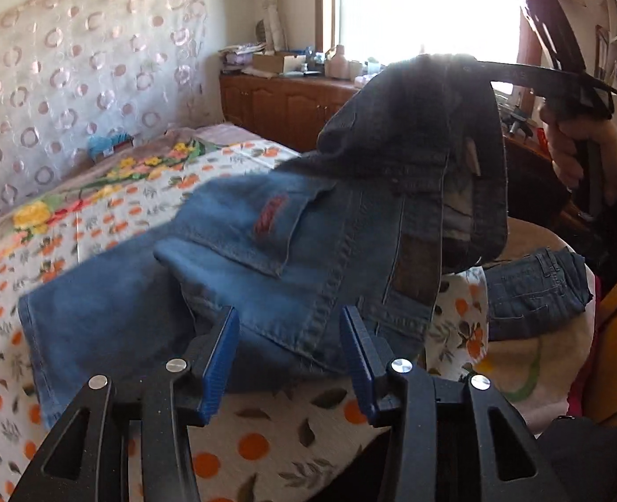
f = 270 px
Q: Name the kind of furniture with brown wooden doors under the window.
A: A wooden cabinet.
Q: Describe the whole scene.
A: Blue denim clothing is being held up over a bed with a white sheet printed with orange fruit and leaves. Black gripper jaws with blue tips are in the foreground, and a hand holds another black device at the right. A bright window, a cluttered wooden cabinet and a curtain with a ring pattern are in the background.
Q: I'd like to know which is nearer the camera: point x=73, y=228 or the orange-print sheet seen at x=251, y=442.
A: the orange-print sheet seen at x=251, y=442
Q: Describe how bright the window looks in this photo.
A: The window is overexposed, with glare washing out anything outside it.
Q: Let me know the depth of point x=332, y=31. Give it in mm.
A: 1491 millimetres
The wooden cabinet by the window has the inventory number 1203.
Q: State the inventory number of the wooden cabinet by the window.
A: The wooden cabinet's inventory number is 1203.
